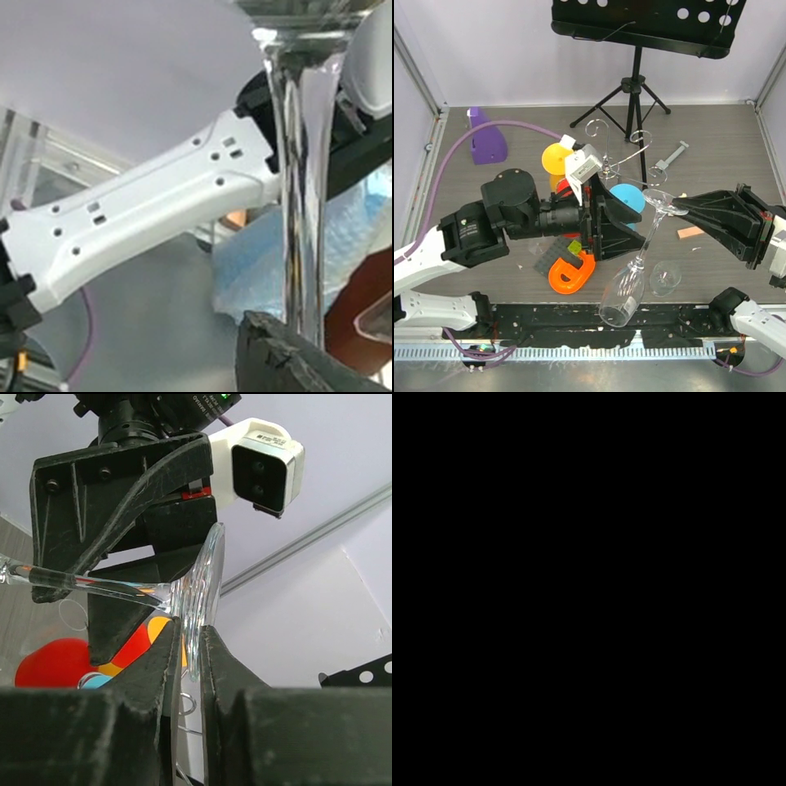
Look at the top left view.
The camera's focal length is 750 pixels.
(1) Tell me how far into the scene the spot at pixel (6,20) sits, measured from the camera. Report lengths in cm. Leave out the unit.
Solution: 72.8
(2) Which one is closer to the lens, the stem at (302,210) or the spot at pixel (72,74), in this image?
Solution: stem at (302,210)
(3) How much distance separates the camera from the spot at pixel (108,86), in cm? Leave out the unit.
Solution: 78.7
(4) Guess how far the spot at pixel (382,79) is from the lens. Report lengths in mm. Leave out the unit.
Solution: 491
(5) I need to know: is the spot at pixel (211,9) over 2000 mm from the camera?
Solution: no
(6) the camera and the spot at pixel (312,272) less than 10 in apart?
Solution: yes
